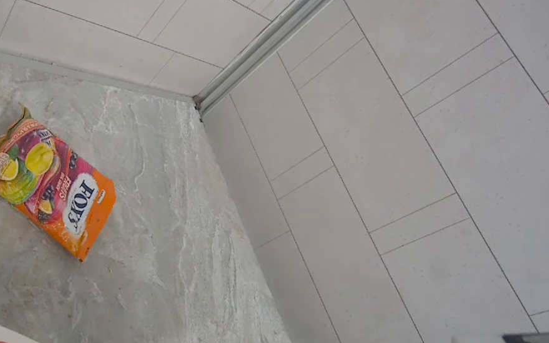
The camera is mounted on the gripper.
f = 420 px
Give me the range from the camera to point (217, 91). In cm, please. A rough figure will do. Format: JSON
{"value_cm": 94}
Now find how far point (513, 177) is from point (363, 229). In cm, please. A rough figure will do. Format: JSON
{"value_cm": 21}
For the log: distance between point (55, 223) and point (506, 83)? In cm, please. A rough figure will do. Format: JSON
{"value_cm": 65}
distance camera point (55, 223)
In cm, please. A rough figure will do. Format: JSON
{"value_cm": 45}
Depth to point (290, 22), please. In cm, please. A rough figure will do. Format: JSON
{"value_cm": 86}
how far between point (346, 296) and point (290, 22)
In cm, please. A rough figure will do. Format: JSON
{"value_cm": 48}
